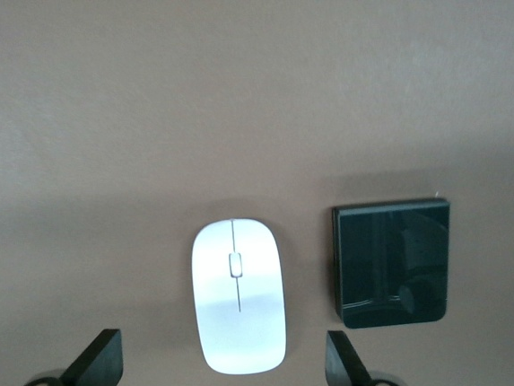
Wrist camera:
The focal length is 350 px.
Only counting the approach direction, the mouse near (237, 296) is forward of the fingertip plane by 2.2 inches.
